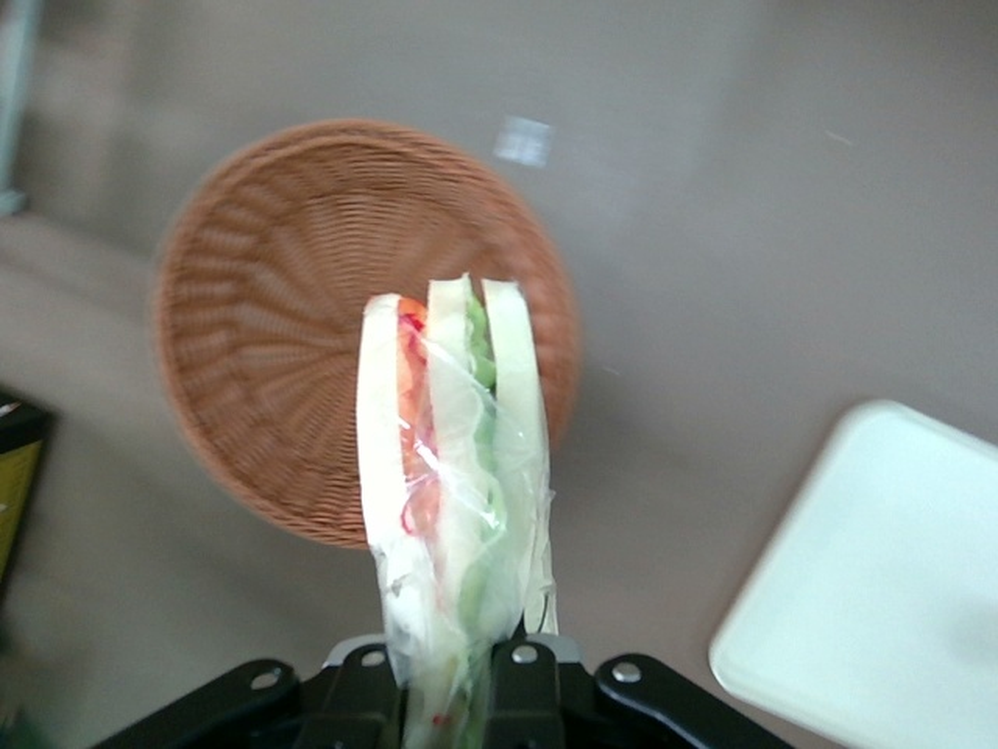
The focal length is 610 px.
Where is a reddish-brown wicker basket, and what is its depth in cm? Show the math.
Location: (334, 214)
Endpoints: (180, 415), (535, 222)
Size in pixels = sqrt((535 - 180)**2 + (415 - 222)**2) = 404 px
True size ~ 28.4 cm
Depth = focal length * true size / size in pixels = 610 * 28.4 / 404 = 42.9 cm
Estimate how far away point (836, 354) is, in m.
0.440
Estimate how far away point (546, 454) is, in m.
0.148
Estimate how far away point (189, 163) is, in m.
0.444
